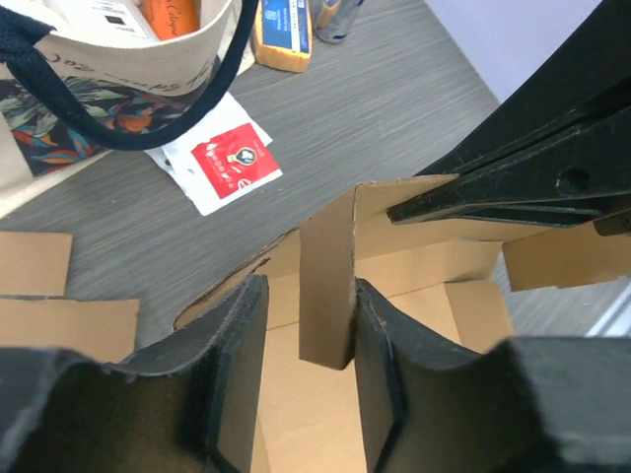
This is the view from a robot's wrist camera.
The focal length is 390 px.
depth at the red sachet at pixel <235, 163>: 0.432 m
point <521, 199> observed depth: 0.124 m
lens-to-point <560, 133> distance: 0.112 m
point <349, 93> distance from lens: 0.527 m
